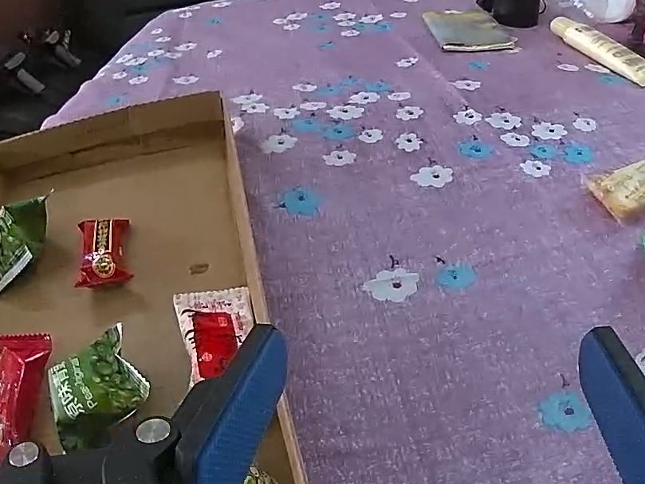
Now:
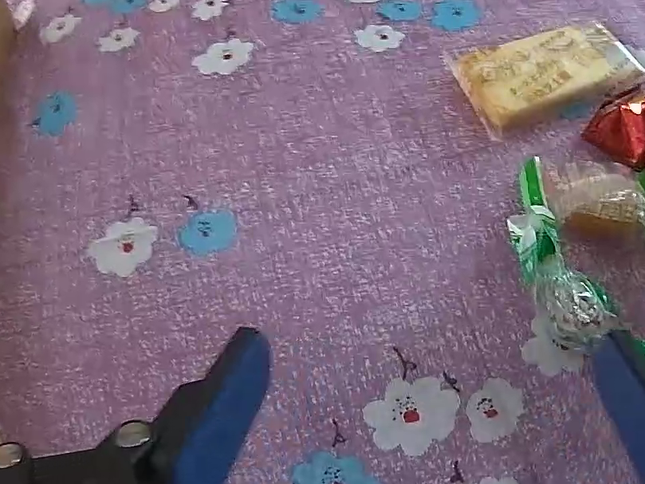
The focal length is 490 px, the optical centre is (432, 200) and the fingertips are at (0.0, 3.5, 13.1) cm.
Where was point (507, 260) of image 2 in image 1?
[640, 287]
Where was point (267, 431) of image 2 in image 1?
[519, 383]
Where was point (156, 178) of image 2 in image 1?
[407, 246]
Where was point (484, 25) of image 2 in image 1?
[597, 160]
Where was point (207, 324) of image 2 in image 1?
[467, 327]
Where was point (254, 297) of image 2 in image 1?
[496, 311]
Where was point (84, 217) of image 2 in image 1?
[353, 267]
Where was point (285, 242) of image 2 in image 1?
[508, 281]
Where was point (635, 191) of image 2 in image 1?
out of view
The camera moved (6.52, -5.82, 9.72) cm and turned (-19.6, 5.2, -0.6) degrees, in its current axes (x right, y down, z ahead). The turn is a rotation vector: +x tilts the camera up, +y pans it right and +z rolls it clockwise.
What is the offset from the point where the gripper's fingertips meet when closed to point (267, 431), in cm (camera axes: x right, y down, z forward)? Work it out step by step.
Same point in image 1: (519, 383)
Lens distortion: large, but it has little effect on this depth
With the camera's turn undone = (519, 383) rotated by (19.6, -5.2, 0.6) degrees = (468, 207)
Parallax in y = 207 - 431 = -224 px
Pixels from centre = 207 - 200 = 7 px
Depth = (focal length · move down - pixels from centre · move ahead) / parallax = (490 · (-5.82) - 7 · 9.72) / (-224) = (-2851.8 - 68.04) / (-224) = -2919.84 / (-224) = 13.0 cm
Right of the camera ≈ -5.0 cm
Down from the camera ≈ 7.0 cm
Offset = (right, down, depth) - fingertips = (-5.0, 7.0, 13.0) - (0.0, 3.5, 13.1) = (-5.0, 3.5, -0.1) cm
Between the fingers? no
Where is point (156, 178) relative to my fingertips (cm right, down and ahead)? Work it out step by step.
Same point in image 1: (407, 246)
Lens distortion: too large to triangulate
Depth ≈ 16.1 cm
Right of the camera ≈ -10.2 cm
Down from the camera ≈ -0.8 cm
Offset = (right, down, depth) - fingertips = (-10.2, -0.8, 16.1) - (0.0, 3.5, 13.1) = (-10.2, -4.3, 3.0) cm
Between the fingers? no
